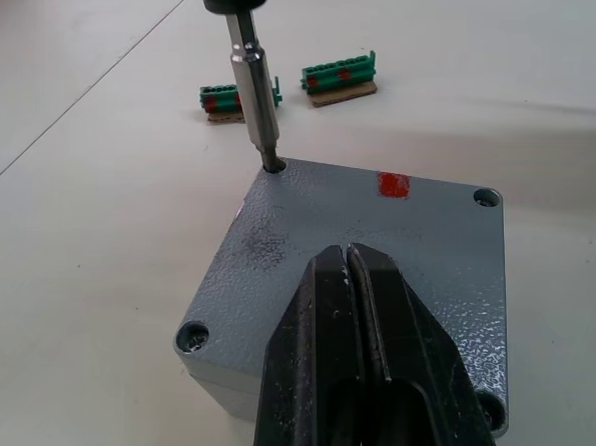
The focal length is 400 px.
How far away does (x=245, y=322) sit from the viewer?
98mm

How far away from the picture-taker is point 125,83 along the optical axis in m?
0.299

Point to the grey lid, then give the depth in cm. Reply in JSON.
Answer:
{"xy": [387, 239], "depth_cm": 11.2}

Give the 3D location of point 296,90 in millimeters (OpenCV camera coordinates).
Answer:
(-1, -91, 273)

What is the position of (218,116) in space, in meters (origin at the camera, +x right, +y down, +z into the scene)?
(-0.050, -0.067, 0.250)

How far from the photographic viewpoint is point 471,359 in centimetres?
8.8

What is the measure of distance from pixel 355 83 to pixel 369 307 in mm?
216

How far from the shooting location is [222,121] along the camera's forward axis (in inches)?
9.95

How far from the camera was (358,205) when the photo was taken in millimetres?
121

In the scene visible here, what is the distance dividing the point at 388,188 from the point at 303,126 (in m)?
0.135

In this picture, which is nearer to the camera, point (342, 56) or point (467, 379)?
point (467, 379)

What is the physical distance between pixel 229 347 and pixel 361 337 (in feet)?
0.128

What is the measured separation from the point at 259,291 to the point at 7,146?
23.8 centimetres

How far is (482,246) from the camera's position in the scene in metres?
0.109

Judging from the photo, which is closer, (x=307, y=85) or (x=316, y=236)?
(x=316, y=236)

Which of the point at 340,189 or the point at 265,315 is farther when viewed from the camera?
the point at 340,189

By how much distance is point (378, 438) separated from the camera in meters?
0.061

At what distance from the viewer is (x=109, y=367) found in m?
0.158
